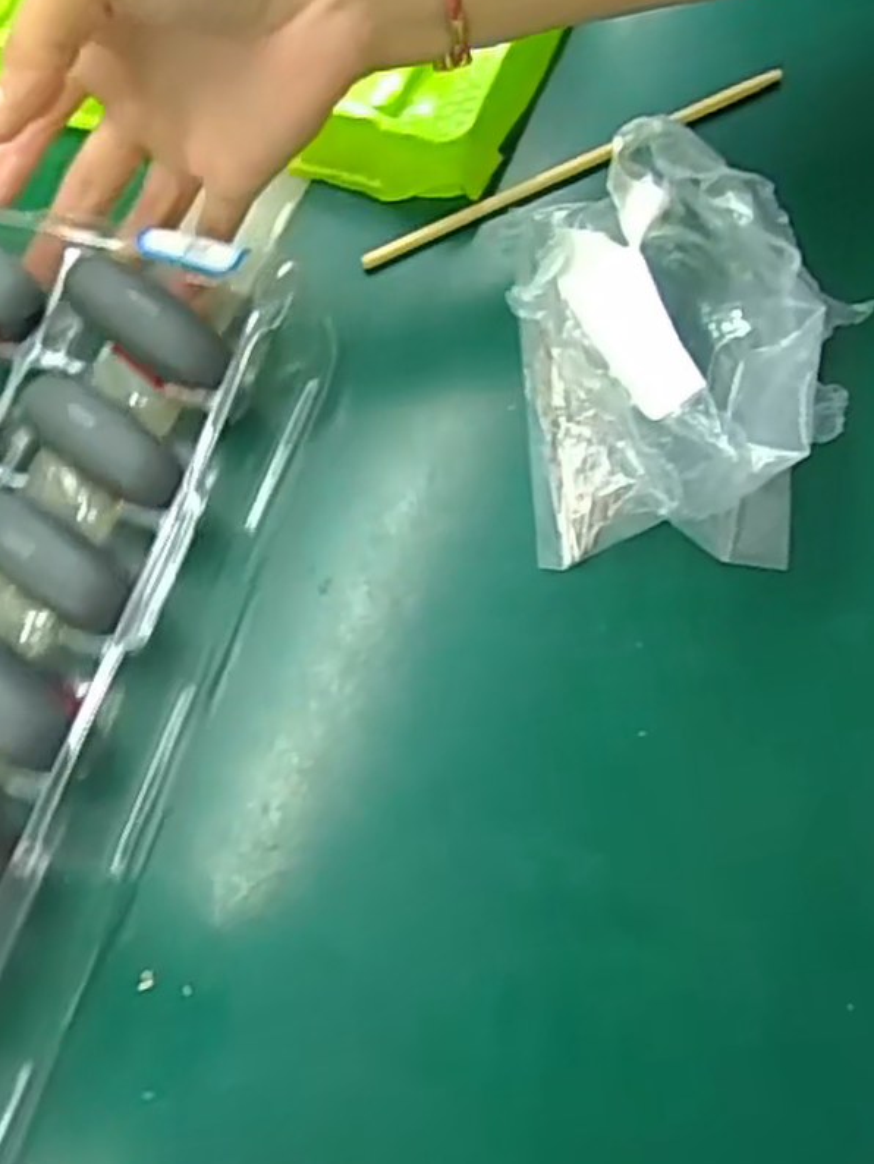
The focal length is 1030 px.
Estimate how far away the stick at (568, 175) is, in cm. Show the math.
Endpoints: (361, 265), (782, 72)
True size ≈ 18.3 cm
Size in pixels = √((782 − 361)² + (265 − 72)²) = 463 px
Depth = focal length × true size ÷ size in pixels = 1030 × 18.3 ÷ 463 = 40.7 cm
